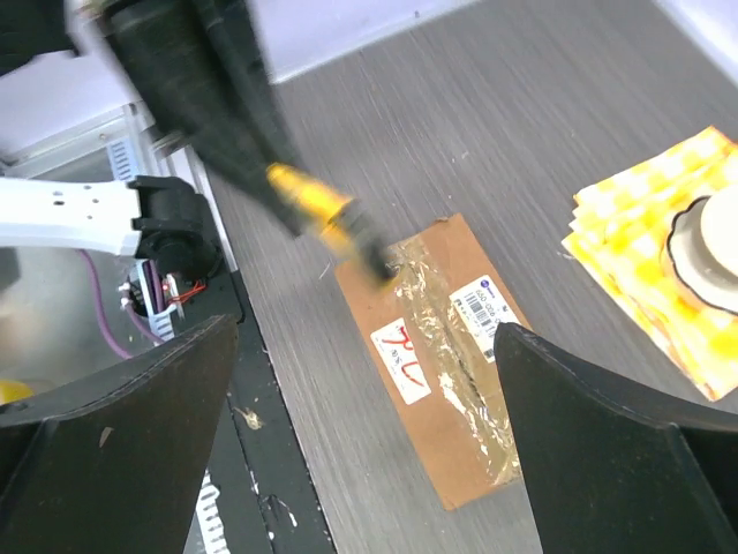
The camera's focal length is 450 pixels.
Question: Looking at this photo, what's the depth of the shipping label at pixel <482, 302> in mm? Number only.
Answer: 436

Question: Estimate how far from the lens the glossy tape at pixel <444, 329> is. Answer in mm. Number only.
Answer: 431

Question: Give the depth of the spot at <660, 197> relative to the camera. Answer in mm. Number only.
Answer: 536

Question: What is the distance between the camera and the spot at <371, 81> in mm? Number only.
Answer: 663

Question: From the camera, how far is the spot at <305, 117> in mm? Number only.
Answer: 655

